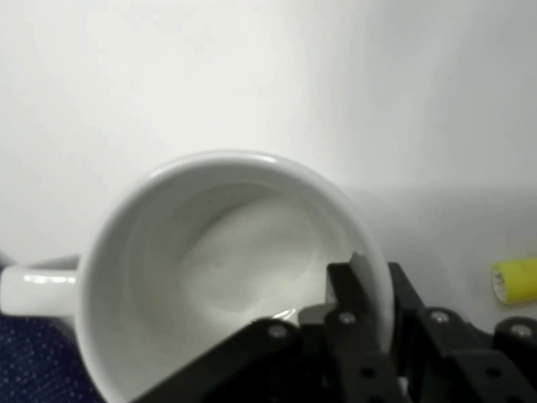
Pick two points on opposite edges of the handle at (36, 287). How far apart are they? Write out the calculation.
Physical span ≈ 1.5 cm
Opposite edges: (36, 316), (37, 269)
Apparent span = √((37 - 36)² + (316 - 269)²) = 47 px
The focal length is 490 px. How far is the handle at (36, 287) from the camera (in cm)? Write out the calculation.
Distance from the camera = focal length × physical span / apparent span = 490 × 1.5 / 47 = 15.6 cm
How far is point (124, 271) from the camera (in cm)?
16.7
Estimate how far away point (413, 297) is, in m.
0.142
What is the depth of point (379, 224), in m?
0.225
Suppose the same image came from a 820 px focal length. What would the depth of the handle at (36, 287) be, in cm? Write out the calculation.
Distance from the camera = focal length × physical span / apparent span = 820 × 1.5 / 47 = 26.2 cm
